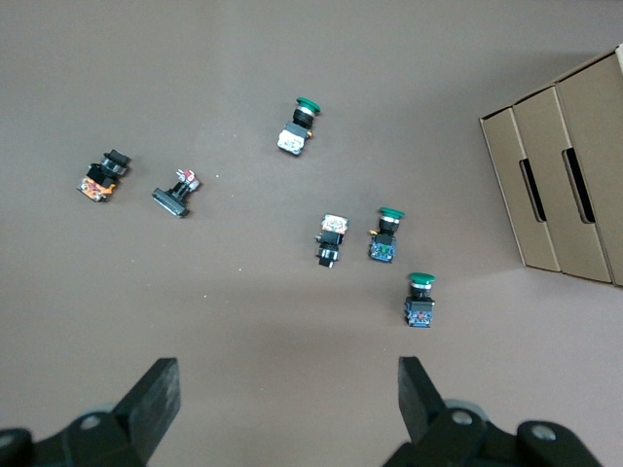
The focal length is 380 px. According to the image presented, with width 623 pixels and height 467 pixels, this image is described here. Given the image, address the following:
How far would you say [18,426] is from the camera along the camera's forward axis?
1.903ft

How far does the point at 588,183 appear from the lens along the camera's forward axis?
405 mm

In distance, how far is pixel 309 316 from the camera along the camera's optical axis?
584mm

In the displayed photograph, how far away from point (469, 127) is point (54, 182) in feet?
2.078

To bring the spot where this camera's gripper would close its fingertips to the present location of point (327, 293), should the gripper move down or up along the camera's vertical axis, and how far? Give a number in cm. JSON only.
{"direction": "down", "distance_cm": 3.0}

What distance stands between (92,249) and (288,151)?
33.2 centimetres

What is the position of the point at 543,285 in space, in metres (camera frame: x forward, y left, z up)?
(0.591, -0.364, -0.080)

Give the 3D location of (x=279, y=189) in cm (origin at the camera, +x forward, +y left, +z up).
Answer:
(57.1, 5.1, 6.9)

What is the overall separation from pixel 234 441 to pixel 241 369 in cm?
11.8

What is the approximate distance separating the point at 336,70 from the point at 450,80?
0.174 m

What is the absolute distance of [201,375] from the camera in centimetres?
58.4

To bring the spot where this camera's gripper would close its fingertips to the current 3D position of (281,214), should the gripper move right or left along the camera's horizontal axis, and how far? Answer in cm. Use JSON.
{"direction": "left", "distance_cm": 3.8}

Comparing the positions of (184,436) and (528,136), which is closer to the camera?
(528,136)

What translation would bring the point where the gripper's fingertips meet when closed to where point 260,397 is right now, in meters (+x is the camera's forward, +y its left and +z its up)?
(0.425, 0.073, -0.195)

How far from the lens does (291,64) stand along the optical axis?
561 millimetres

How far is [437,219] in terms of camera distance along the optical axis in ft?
1.905

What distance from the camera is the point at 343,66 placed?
0.563 m

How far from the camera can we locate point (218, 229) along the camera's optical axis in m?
0.572

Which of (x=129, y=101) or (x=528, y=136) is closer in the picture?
(x=528, y=136)

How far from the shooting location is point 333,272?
581mm

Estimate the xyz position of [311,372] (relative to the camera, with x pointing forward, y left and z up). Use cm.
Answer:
(58.9, 0.4, -21.5)

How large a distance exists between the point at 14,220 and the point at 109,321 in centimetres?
20.8

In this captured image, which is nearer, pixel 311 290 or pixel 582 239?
pixel 582 239

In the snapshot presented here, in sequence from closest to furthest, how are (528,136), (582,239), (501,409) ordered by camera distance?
(582,239)
(528,136)
(501,409)

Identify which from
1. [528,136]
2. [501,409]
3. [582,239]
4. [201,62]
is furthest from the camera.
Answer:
[501,409]

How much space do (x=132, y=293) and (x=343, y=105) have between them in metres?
0.429

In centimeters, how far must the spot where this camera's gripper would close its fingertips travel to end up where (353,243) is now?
42.4
